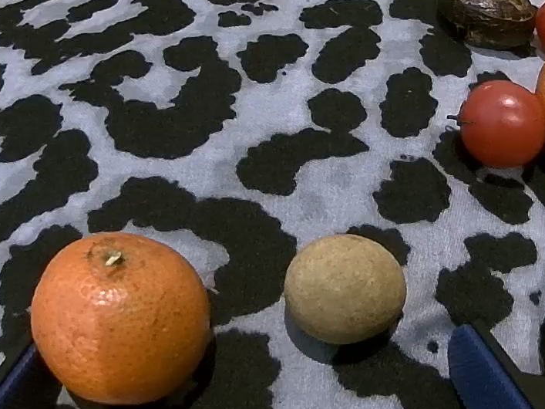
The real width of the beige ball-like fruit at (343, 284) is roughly 0.027 m.
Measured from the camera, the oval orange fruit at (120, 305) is 0.086 m away.
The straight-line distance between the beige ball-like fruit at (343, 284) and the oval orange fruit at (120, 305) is 0.046 m.
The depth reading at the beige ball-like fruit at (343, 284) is 0.098 m.
